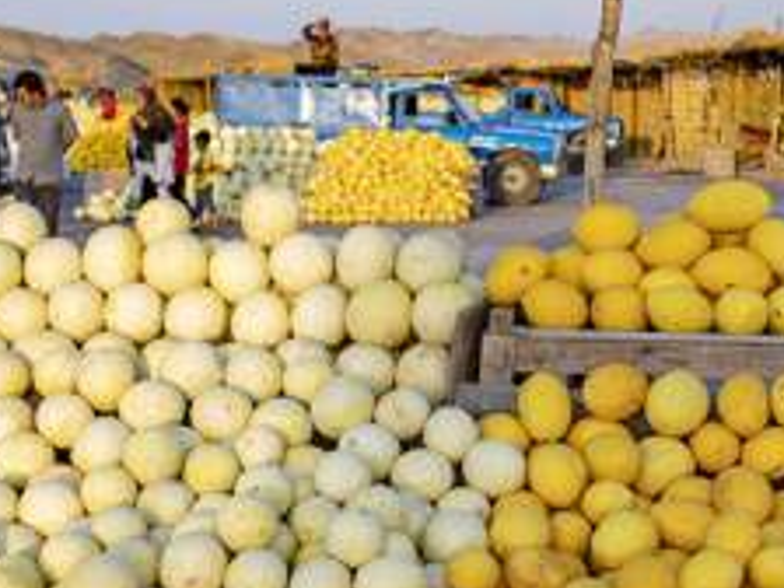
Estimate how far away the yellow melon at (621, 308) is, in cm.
446.5
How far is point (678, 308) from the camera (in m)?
4.395
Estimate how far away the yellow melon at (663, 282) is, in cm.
450.8
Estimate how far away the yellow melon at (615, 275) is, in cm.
457.8
